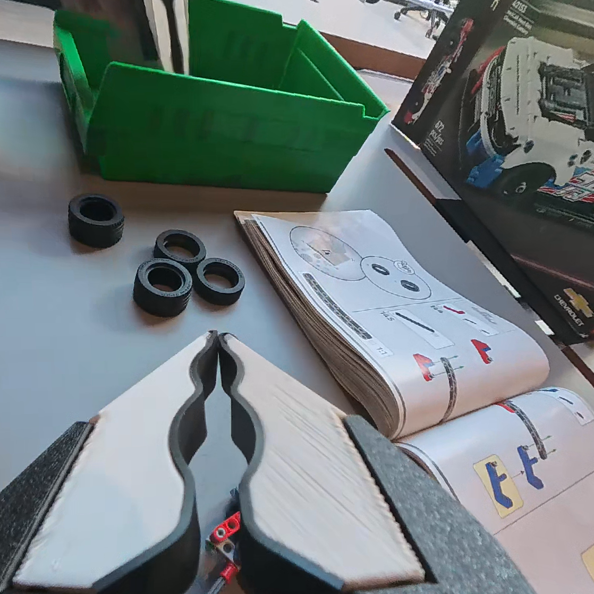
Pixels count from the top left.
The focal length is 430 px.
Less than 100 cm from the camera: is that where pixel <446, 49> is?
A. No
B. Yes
B.
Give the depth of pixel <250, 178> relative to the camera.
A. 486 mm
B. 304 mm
A.
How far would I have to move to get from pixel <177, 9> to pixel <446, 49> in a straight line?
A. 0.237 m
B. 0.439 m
B.
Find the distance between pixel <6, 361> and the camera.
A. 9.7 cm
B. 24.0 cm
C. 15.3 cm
B.
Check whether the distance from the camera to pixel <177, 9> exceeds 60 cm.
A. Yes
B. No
B.
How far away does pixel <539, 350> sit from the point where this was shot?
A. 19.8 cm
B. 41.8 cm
B.
